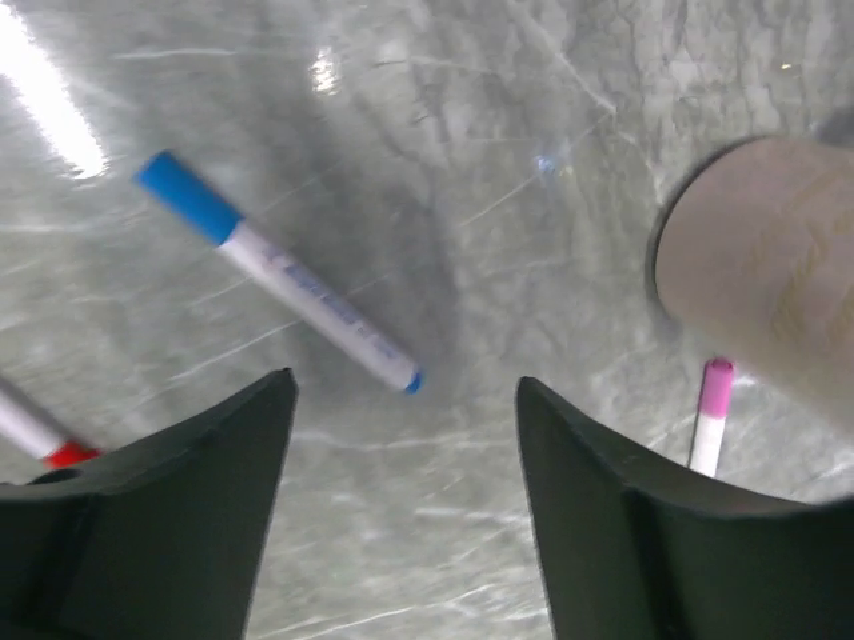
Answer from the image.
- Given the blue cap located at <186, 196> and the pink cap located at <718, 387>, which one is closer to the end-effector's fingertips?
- The blue cap.
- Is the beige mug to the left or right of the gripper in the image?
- Right.
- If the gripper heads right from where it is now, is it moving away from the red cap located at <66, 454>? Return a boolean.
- True
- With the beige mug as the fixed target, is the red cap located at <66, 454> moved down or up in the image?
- Up.
